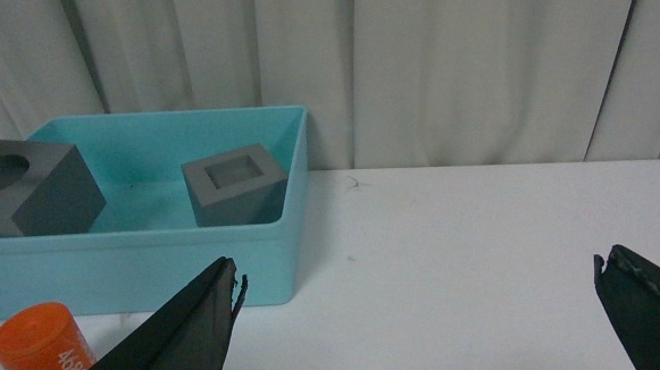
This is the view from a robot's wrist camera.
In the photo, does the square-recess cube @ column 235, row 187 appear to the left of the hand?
yes
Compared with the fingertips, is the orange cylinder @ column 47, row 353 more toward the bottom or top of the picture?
bottom
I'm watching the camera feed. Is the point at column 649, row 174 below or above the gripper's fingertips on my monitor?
above
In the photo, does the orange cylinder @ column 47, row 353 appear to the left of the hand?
yes
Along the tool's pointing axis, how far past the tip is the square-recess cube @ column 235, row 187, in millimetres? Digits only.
296
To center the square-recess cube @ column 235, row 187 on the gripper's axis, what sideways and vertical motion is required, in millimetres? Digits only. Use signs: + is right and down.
[-136, 178]
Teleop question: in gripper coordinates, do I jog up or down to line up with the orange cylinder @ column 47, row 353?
down
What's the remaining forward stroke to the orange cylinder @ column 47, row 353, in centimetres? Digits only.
11.8
